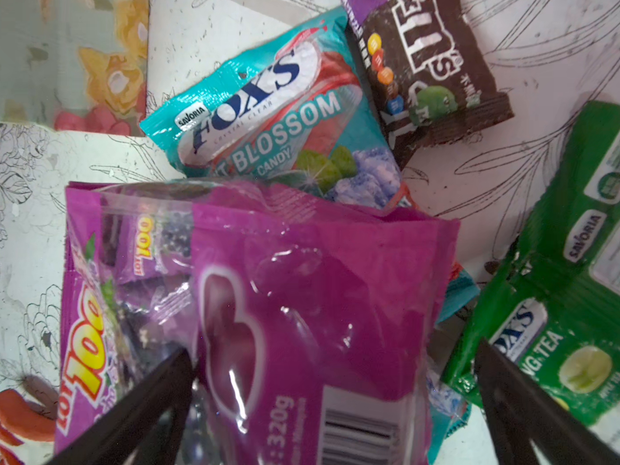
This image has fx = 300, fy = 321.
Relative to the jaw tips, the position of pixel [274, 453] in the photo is lower.
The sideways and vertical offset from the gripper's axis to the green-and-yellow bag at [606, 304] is 10.1 centimeters right and 0.5 centimeters up.
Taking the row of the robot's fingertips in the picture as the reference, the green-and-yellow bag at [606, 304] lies above it.
